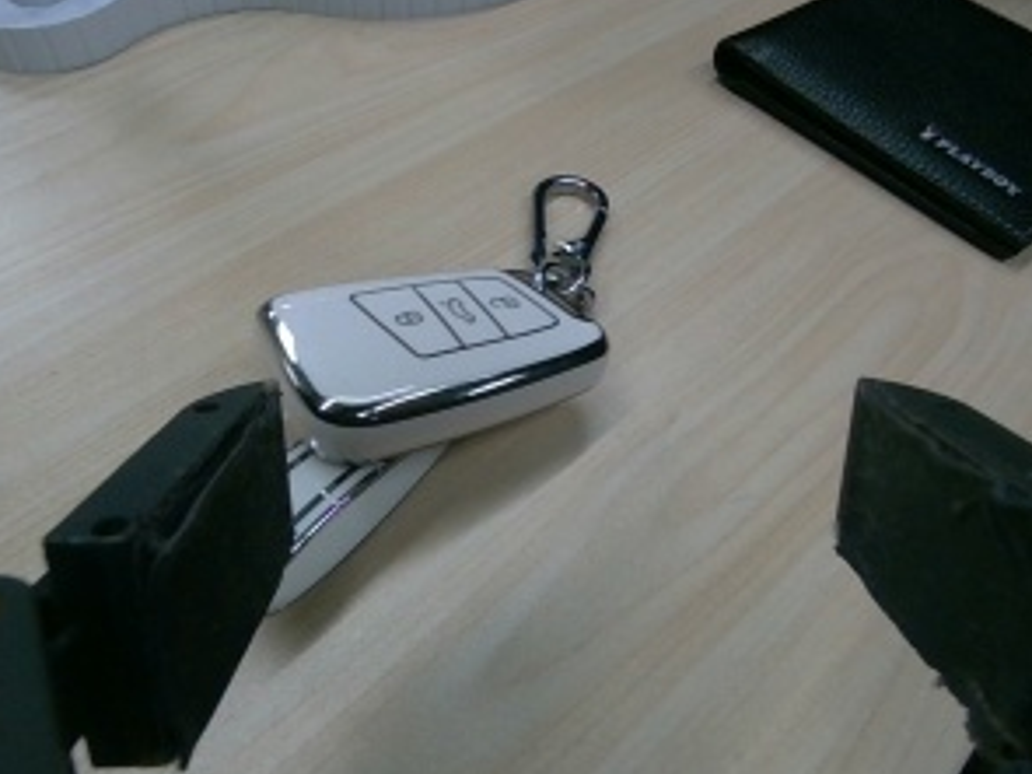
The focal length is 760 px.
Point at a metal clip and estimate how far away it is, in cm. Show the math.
Pixel: (561, 271)
Endpoints: (533, 242), (592, 246)
Span in the image = √((592 - 533)² + (246 - 242)²) = 59 px
Real span ≈ 1.6 cm
Distance from the camera = focal length × real span / span in the image = 760 × 1.6 / 59 = 20.6 cm
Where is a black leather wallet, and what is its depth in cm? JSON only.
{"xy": [984, 120], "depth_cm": 24.8}
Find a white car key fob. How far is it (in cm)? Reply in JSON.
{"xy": [428, 358], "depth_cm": 14.4}
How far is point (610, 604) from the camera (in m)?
0.150
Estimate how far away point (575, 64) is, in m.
0.276
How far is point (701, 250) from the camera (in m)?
0.217
